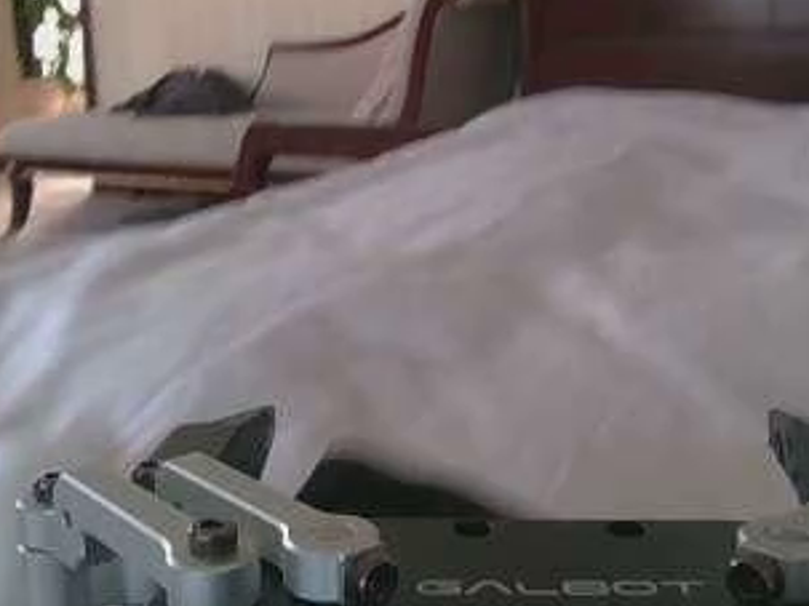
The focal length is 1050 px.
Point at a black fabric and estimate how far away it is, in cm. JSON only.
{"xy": [193, 89], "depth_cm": 382.9}
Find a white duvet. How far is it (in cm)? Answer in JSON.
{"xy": [559, 303], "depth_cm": 55.6}
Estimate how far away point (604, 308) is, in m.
0.54
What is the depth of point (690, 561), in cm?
13.5
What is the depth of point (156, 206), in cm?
402.1
